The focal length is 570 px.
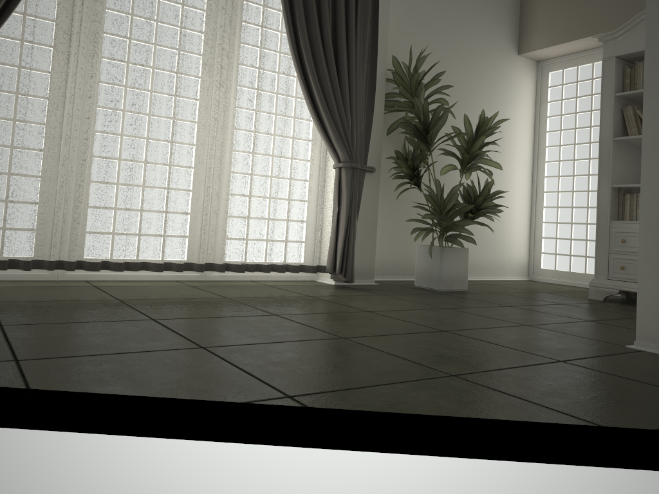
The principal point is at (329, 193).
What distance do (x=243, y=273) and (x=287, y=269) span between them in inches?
14.5

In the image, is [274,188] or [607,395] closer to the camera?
[607,395]

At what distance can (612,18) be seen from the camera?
545cm

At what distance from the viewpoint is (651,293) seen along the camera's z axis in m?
2.53

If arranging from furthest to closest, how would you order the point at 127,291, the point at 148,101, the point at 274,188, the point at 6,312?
the point at 274,188 > the point at 148,101 > the point at 127,291 > the point at 6,312

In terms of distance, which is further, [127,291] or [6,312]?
[127,291]

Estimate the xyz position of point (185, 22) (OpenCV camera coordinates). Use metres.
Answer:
(-0.96, -1.14, 3.79)

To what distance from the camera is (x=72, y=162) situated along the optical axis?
3.46 metres

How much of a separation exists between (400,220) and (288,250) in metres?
1.44

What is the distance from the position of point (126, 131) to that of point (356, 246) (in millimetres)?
2039

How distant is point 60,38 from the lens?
3.43m

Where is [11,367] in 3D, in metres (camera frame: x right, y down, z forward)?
(-0.91, 0.50, 1.62)

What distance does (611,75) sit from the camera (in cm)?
473

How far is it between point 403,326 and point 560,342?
71 cm

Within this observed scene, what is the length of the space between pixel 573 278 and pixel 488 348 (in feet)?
13.4

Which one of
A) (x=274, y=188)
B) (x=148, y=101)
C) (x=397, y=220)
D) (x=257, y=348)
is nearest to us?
(x=257, y=348)

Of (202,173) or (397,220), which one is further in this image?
(397,220)

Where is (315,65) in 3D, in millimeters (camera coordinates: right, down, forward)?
(-107, -947, 4202)

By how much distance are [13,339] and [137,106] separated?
6.46 ft

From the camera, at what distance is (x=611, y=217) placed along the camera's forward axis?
4.65 m

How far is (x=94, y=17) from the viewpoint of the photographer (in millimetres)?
3489

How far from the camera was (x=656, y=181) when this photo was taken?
255 cm

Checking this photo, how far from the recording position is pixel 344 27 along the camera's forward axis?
432 cm
